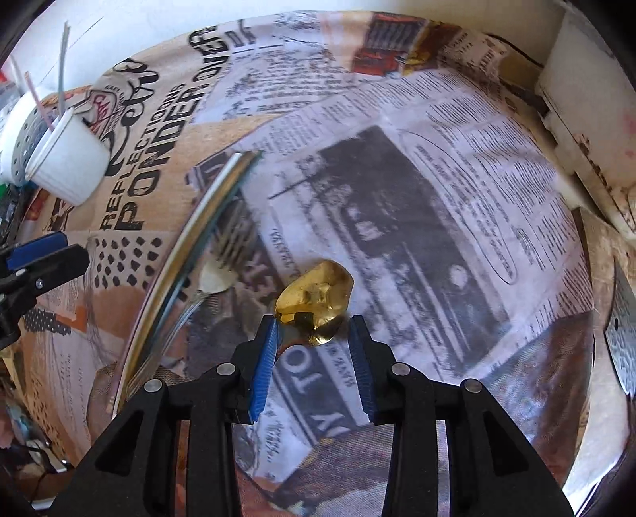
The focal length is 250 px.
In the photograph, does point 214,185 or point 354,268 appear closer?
point 354,268

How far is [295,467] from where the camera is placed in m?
0.106

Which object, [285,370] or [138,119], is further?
[138,119]

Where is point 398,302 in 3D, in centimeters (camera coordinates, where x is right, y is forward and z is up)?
(4.8, 12.7, -2.2)

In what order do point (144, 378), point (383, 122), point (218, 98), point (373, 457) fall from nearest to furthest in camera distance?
point (373, 457) → point (144, 378) → point (383, 122) → point (218, 98)

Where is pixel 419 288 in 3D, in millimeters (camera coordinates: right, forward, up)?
(61, 128, -14)

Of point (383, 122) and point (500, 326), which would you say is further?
point (383, 122)

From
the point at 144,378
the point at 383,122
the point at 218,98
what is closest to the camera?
the point at 144,378

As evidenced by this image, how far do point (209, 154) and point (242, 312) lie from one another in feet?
0.427

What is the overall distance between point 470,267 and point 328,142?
12.9cm

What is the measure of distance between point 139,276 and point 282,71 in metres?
0.240

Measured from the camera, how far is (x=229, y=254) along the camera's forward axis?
0.476ft

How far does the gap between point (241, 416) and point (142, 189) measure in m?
0.204

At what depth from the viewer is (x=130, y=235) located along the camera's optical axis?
0.532 feet

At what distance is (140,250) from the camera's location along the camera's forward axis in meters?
0.156

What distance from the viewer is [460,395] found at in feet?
0.203

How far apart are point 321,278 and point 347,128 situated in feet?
0.387

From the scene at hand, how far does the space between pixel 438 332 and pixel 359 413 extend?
0.062 metres

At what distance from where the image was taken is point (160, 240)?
0.156 meters

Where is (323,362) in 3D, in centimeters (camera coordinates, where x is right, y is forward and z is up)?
(0.7, 12.3, -5.3)

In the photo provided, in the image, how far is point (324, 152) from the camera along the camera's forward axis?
0.522 feet

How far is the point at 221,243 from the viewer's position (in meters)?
0.148

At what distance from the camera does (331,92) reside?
182 mm
